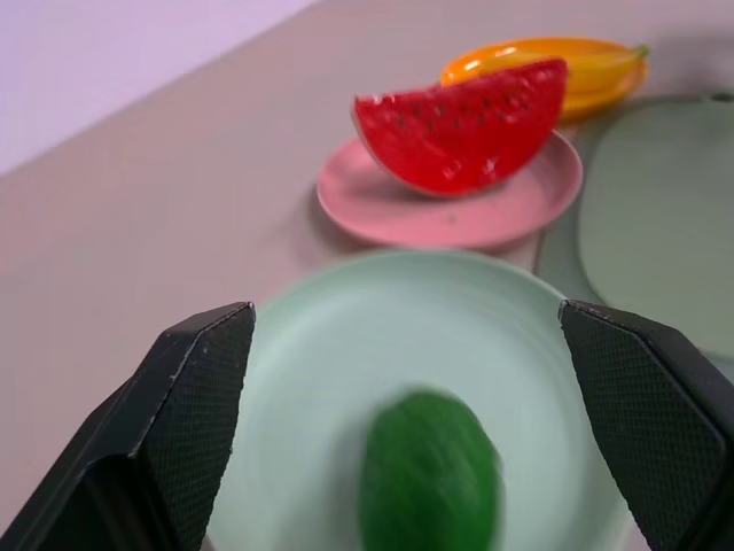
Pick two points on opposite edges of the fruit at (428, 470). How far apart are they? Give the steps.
Actual size ≈ 4.8 cm
Edge pixels: (362, 470), (499, 470)
Apparent size = 499 - 362 = 137 px
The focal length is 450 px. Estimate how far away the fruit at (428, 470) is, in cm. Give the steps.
Distance = focal length * actual size / apparent size = 450 * 4.8 / 137 = 15.8 cm
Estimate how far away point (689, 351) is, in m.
0.07
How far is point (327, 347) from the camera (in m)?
0.24
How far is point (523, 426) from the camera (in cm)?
19.8
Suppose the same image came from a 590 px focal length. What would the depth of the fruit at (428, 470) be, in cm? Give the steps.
Distance = focal length * actual size / apparent size = 590 * 4.8 / 137 = 20.7 cm
